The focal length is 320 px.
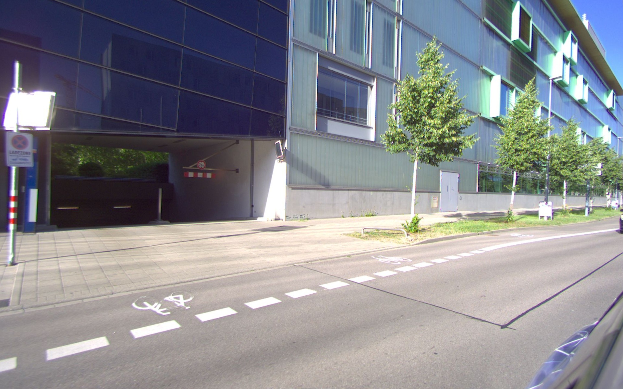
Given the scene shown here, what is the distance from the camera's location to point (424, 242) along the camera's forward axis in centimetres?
1036

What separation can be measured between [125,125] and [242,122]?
3.88m

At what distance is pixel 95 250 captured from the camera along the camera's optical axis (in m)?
6.97

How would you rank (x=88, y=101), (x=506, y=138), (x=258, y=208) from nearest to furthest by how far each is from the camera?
(x=88, y=101)
(x=258, y=208)
(x=506, y=138)

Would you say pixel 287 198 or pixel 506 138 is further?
pixel 506 138

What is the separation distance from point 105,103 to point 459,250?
35.5 ft

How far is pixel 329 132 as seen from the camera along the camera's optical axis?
1490 cm

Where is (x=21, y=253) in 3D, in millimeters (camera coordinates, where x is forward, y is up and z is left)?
(6383, -1207, 5671)

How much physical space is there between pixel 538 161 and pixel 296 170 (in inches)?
540

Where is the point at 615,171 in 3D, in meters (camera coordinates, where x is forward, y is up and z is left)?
(35.62, 2.04, -34.06)

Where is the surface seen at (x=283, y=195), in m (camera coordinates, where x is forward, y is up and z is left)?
(13.55, -0.19, 1.00)

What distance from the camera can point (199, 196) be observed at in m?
20.2

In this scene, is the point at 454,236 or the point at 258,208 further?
the point at 258,208

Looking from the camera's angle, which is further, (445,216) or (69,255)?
(445,216)

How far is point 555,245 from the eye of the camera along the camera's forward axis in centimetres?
1014

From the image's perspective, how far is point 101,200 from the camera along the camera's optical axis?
2239 centimetres

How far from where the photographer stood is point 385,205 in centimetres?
1766

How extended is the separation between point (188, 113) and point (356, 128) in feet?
27.9

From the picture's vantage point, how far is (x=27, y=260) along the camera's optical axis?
5.98 meters

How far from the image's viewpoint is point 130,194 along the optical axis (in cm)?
2281

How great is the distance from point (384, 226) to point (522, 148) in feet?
32.2

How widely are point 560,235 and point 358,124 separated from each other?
31.4 ft

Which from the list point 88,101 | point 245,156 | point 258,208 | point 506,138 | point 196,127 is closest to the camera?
point 88,101
